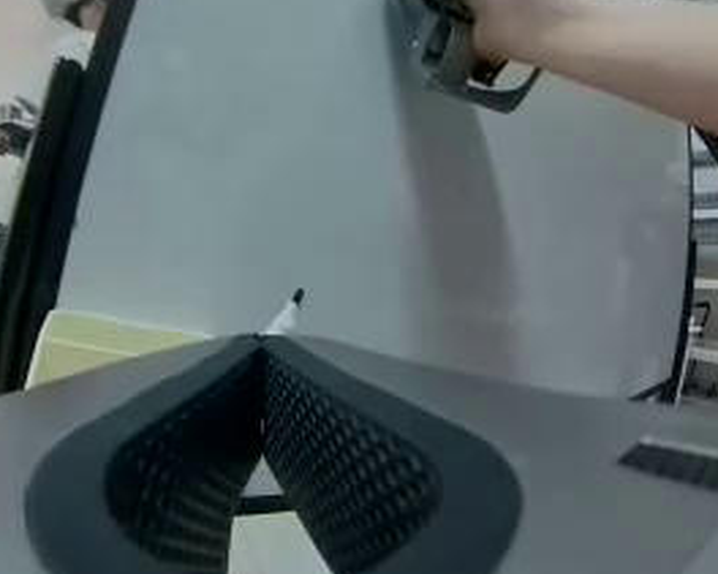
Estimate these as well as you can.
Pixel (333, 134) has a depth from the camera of 12.5 in.
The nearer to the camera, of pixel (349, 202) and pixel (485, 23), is pixel (485, 23).
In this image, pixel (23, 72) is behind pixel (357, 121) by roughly 87.9 in.
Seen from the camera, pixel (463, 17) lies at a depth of 9.3 in.
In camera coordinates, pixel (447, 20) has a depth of 9.5 in.
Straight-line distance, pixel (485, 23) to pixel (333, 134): 5.7 in.
